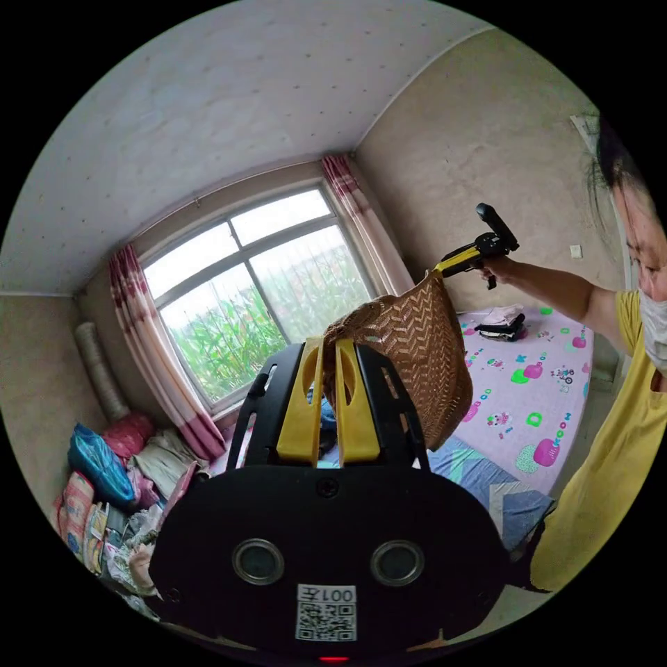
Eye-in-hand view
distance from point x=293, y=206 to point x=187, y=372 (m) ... 2.63
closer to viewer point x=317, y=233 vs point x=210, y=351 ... point x=210, y=351
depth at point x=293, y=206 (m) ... 2.32
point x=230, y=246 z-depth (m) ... 2.10
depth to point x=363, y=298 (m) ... 2.71
